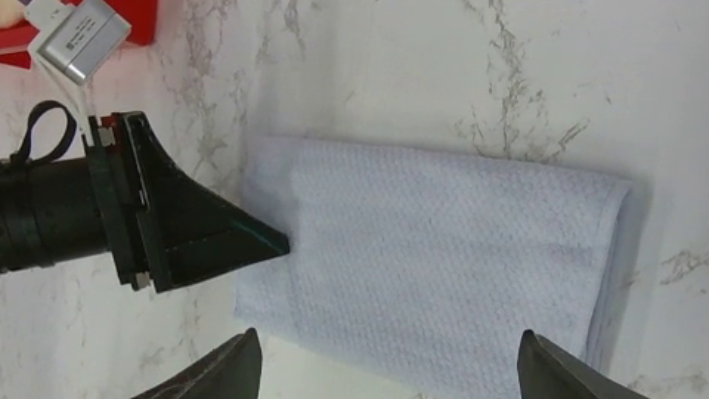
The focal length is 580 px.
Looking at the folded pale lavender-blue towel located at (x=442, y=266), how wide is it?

Around 13.6 centimetres across.

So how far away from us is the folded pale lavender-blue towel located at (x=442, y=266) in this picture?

I'd estimate 33.3 centimetres.

